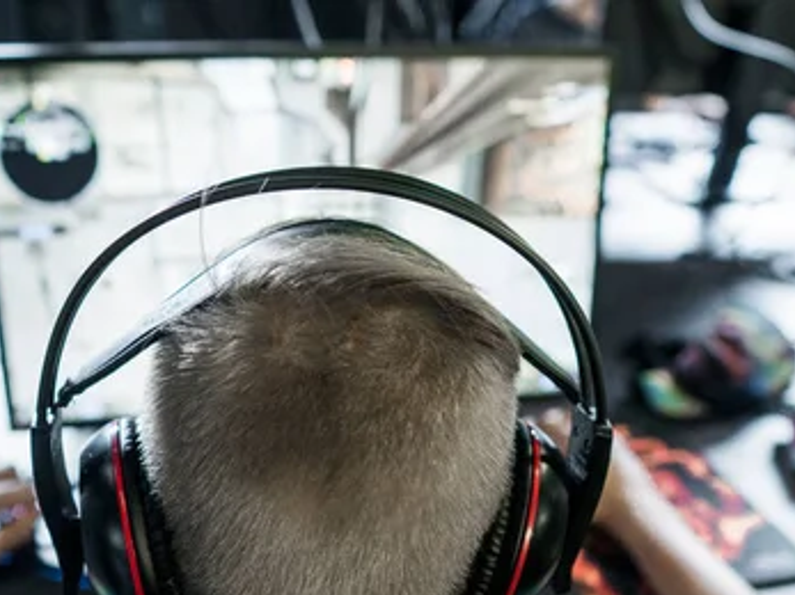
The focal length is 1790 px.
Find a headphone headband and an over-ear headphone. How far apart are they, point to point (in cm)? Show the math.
Headphone headband: pixel (328, 184), depth ~ 66.6 cm
Over-ear headphone: pixel (138, 516), depth ~ 67.3 cm
Difference in the image plane ~ 14.3 cm
Depth difference = 67.3 - 66.6 = 0.7 cm
Total distance = sqrt(difference in the image plane**2 + depth difference**2) = sqrt(14.3**2 + 0.7**2) = 14.3 cm
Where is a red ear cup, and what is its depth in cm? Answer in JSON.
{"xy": [129, 536], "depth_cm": 67.4}
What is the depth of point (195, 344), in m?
0.648
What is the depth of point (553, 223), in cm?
98.3
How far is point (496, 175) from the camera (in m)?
0.958
